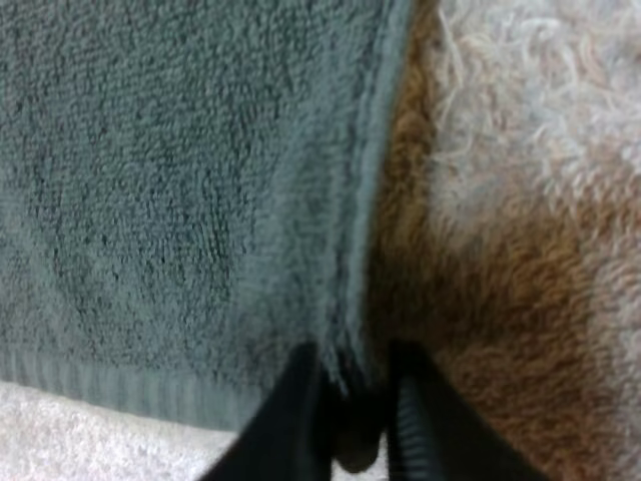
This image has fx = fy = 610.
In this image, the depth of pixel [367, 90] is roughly 114mm.
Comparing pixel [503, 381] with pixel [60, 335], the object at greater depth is pixel [60, 335].
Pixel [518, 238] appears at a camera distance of 115mm.
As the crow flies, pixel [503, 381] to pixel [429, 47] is 66mm.
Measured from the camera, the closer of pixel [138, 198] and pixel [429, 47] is pixel [429, 47].
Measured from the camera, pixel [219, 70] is 128mm away.
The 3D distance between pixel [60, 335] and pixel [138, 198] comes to 56mm.
